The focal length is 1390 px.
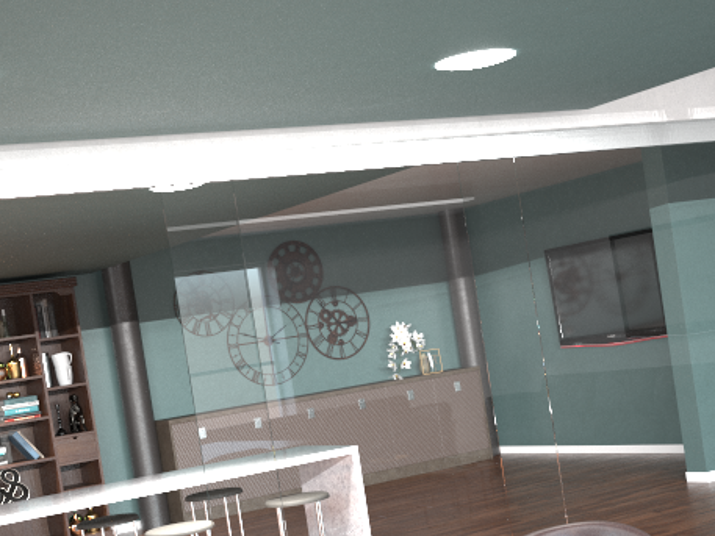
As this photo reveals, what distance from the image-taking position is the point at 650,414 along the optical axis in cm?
588

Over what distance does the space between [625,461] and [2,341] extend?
5589 mm

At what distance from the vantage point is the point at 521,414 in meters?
5.53

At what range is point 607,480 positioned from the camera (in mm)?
5718

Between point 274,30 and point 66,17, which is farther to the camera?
point 274,30

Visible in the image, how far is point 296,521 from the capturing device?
497 cm

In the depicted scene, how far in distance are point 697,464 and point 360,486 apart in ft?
5.58

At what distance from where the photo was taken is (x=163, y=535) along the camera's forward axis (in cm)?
616

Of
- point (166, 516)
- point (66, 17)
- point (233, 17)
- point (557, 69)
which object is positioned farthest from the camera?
point (166, 516)

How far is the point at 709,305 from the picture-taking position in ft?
20.1

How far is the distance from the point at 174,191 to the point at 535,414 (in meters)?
1.74

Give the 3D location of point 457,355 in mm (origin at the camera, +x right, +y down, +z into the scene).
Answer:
(391, 343, 5409)

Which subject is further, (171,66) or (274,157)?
(274,157)

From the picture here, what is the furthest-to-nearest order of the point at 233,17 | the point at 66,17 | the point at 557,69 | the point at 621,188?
1. the point at 621,188
2. the point at 557,69
3. the point at 233,17
4. the point at 66,17

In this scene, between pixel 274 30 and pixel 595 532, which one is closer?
pixel 595 532

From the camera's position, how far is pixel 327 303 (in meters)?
5.14

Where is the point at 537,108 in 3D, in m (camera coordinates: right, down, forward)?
(0.70, -0.62, 5.48)

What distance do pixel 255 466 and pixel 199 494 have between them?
2.82 metres

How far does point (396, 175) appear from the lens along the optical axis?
17.6 feet

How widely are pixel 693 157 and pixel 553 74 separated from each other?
167cm

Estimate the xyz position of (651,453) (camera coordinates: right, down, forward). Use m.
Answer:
(1.25, 0.79, 5.85)

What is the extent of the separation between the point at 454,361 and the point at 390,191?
0.71m

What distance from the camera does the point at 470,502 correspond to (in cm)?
536
